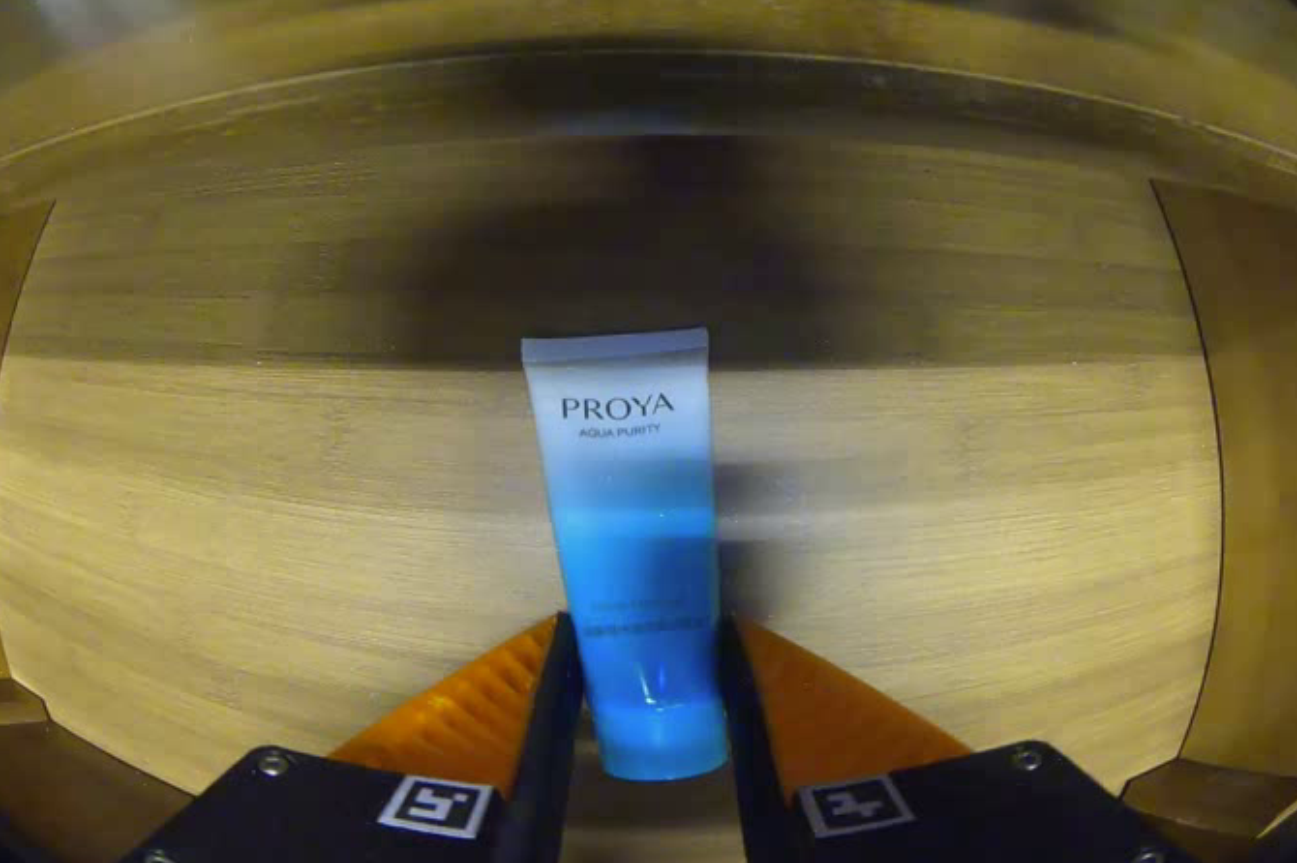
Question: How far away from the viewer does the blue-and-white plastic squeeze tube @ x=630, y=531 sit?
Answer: roughly 115 mm

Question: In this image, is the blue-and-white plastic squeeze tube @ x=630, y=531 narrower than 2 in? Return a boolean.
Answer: true

